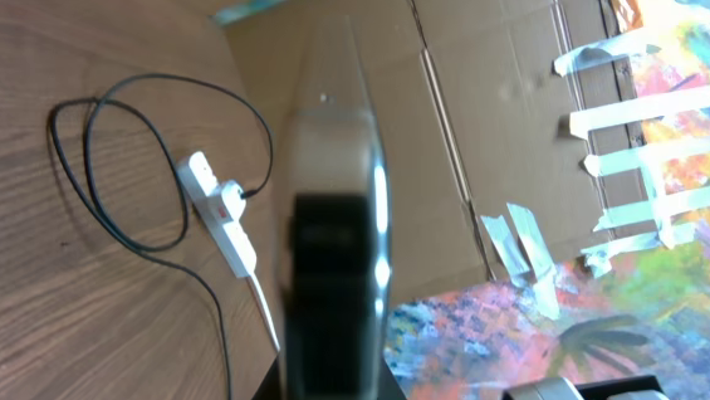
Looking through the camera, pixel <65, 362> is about 30.6 cm away.
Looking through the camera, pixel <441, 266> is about 107.5 cm away.
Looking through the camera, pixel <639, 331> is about 110.1 cm away.
